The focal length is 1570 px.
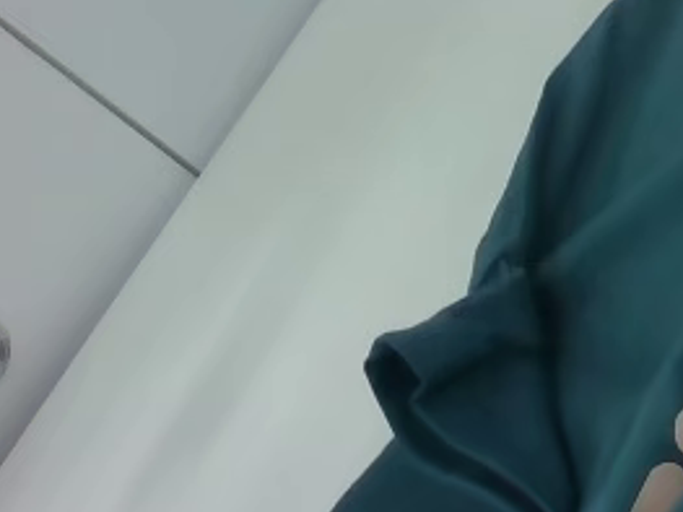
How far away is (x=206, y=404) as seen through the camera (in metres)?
0.665

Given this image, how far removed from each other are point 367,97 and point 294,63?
14.7cm

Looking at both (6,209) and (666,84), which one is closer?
(666,84)

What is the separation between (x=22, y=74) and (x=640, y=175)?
1.602 feet

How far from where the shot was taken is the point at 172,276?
0.814m

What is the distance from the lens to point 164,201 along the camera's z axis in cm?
90.0

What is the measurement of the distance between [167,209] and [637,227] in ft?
1.618

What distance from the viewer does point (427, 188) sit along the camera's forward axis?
0.616 metres

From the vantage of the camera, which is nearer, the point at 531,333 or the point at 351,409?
the point at 531,333

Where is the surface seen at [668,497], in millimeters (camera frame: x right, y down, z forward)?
(72, 53, 349)

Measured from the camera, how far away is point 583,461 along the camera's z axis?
1.300 feet

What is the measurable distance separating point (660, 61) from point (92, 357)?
43.3 centimetres

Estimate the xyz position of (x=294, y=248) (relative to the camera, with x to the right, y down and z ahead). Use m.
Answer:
(-0.021, -0.003, 0.696)

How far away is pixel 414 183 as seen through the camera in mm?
632

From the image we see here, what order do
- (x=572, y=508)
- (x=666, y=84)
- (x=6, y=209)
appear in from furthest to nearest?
(x=6, y=209)
(x=666, y=84)
(x=572, y=508)

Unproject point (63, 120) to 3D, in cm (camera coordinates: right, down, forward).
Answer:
(-15.4, -7.5, 87.4)

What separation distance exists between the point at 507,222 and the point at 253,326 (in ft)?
0.695

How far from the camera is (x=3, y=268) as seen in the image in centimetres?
86.6

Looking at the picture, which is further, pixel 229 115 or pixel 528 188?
pixel 229 115

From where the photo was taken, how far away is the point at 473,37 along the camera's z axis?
2.224ft

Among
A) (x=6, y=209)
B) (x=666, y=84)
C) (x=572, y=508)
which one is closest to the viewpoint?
(x=572, y=508)

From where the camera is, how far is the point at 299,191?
2.421ft

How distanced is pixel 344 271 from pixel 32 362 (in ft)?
0.978
